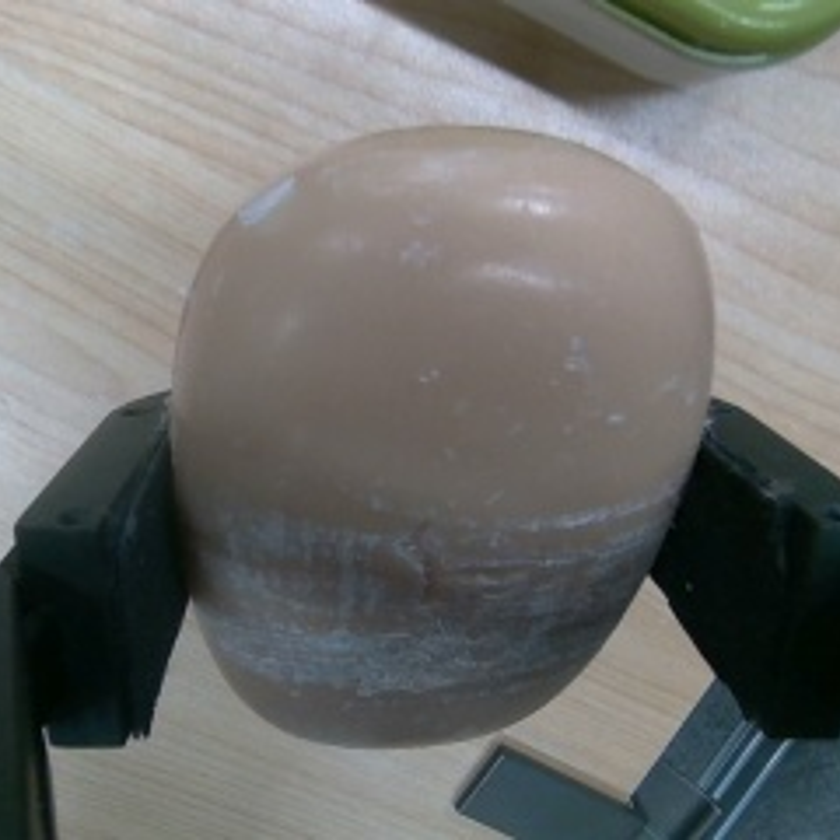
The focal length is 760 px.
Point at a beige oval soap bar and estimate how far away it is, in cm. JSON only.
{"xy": [446, 341], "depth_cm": 7.1}
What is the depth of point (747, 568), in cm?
8.0
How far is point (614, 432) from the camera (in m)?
0.075
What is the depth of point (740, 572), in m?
0.081
